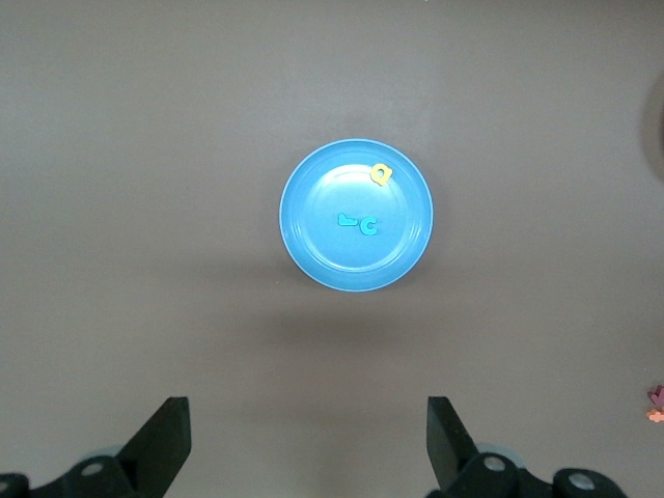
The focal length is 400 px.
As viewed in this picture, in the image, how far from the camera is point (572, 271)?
21.63 inches

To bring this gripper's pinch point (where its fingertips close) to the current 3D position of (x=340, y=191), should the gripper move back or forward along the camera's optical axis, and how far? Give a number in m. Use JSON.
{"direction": "forward", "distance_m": 0.367}

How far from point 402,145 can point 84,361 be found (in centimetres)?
54.4

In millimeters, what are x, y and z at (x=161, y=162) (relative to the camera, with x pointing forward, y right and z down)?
(533, -232, -121)

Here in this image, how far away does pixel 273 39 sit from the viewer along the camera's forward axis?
506mm

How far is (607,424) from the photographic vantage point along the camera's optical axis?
58.4 centimetres

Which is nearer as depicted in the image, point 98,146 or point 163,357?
point 98,146

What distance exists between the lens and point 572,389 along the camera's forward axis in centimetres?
57.6

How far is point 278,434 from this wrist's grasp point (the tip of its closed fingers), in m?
0.481

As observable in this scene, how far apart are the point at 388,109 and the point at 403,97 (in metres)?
0.024

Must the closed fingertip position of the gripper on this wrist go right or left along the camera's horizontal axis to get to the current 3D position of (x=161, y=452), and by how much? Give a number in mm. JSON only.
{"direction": "left", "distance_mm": 44}

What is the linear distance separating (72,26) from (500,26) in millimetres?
541

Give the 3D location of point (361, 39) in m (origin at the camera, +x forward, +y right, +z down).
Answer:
(0.505, 0.033, -0.270)

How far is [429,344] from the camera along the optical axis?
0.569 metres

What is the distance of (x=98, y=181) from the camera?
538mm

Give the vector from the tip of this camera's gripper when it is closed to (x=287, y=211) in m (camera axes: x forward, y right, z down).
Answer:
(0.358, -0.051, -0.117)

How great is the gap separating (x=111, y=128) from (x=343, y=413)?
50.8cm

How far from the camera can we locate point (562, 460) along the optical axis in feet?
1.946

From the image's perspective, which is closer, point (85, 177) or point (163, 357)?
point (85, 177)

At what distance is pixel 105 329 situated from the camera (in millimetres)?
571

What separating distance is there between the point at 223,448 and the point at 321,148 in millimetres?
459

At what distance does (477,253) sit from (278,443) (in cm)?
40.0

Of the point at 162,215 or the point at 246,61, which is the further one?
the point at 162,215

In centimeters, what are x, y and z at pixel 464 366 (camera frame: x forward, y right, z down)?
(57.3, 18.4, 16.2)

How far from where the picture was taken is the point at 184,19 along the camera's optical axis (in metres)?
0.503
